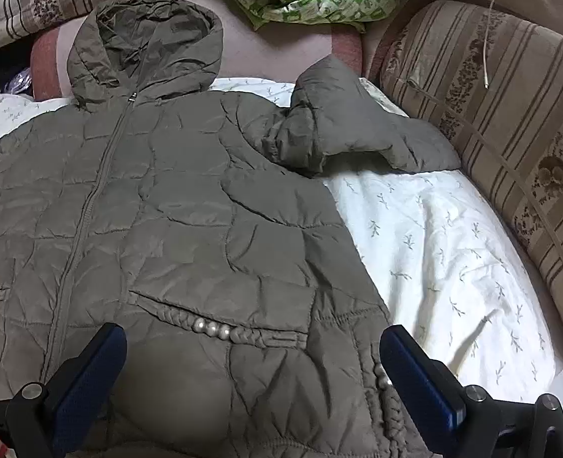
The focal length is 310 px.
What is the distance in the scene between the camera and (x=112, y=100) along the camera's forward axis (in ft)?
1.40

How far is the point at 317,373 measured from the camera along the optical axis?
0.19m

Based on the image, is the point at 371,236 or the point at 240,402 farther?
the point at 371,236

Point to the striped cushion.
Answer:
[533,160]

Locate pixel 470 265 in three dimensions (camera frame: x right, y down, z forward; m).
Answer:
(0.231, 0.043, 0.326)

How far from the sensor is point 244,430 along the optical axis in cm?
16.8

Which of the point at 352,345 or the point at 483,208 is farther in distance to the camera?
the point at 483,208

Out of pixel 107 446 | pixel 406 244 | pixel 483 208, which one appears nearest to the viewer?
pixel 107 446

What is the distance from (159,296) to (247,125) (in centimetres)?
29.8

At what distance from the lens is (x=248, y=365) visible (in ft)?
0.64

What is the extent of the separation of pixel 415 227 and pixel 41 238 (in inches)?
16.56

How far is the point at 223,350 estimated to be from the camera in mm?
204

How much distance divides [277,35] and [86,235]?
565mm

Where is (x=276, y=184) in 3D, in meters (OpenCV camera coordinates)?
(-0.005, -0.048, 0.334)

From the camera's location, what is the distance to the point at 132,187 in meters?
0.31

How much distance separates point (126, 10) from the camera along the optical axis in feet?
1.37

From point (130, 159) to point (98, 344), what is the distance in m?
0.32

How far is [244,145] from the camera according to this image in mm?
401
